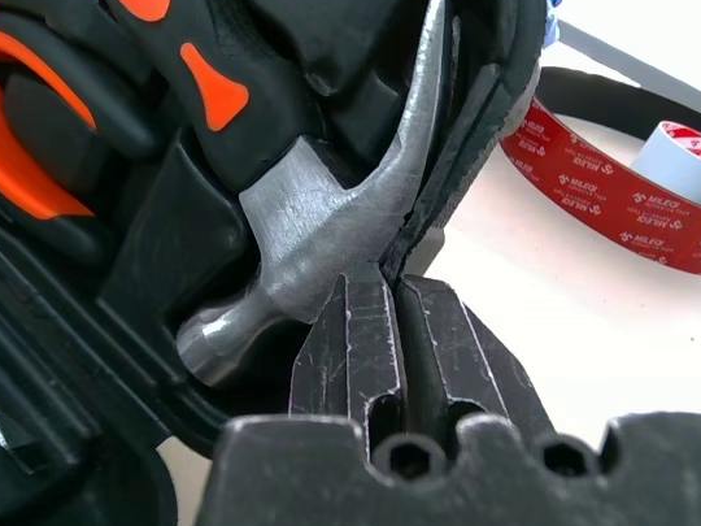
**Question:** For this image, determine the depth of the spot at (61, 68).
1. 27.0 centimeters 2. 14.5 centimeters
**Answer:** 2

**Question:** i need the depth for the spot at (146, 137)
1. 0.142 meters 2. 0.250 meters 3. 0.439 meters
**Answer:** 1

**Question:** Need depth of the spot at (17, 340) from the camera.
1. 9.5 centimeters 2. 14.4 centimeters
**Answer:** 2

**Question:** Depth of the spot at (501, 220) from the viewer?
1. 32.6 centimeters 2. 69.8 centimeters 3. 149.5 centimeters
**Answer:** 1

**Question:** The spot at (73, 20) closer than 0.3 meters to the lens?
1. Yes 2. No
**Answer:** 1

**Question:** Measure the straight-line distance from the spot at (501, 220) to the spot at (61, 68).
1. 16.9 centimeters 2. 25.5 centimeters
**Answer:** 2

